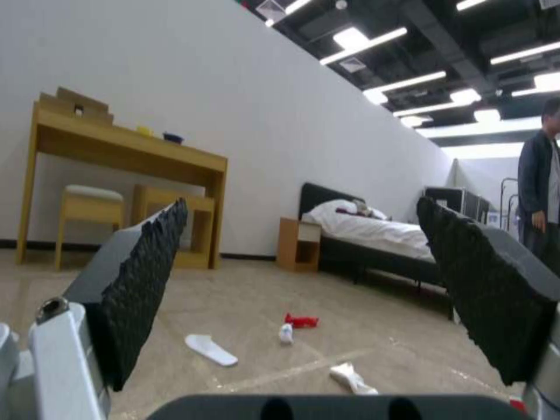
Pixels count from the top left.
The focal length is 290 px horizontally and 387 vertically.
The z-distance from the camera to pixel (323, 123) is 3.90 m.
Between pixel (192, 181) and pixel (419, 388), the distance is 2.26 m.
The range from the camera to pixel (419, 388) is 1.16 m.
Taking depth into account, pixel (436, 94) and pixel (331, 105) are 4.54 m apart.
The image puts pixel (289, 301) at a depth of 1.99 m.
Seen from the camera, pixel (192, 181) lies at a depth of 2.74 m.
